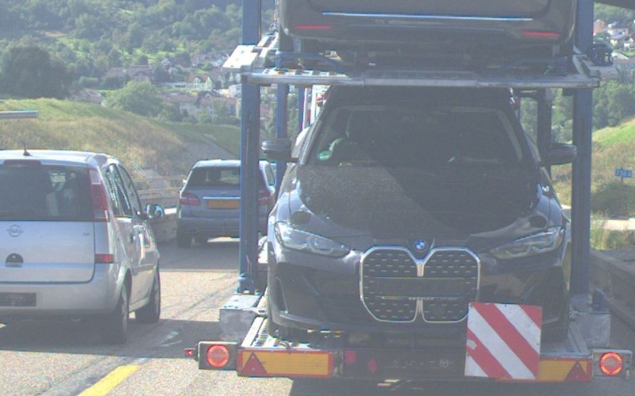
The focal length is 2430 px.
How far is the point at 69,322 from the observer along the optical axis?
64.1 feet

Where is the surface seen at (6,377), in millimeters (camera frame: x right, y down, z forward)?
(-2150, 1234, 16881)

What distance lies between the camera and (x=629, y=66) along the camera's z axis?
15.0 metres

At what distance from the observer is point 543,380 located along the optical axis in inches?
540

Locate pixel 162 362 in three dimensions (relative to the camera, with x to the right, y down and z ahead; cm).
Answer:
(-117, 123, 1836)

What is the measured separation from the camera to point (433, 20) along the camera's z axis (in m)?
14.3

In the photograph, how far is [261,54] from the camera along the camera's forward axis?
50.9 ft

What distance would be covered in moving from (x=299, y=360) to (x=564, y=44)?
2.44 meters

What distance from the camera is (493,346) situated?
45.0 ft

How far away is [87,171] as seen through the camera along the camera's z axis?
1929cm

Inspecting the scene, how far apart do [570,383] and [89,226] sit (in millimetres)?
6039

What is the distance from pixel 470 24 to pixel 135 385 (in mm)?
3742

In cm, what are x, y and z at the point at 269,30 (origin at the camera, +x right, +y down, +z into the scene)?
(-34, -119, 1732)

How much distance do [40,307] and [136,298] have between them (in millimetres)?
839

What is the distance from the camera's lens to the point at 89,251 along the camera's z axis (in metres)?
18.9

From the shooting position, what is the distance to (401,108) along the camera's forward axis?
610 inches
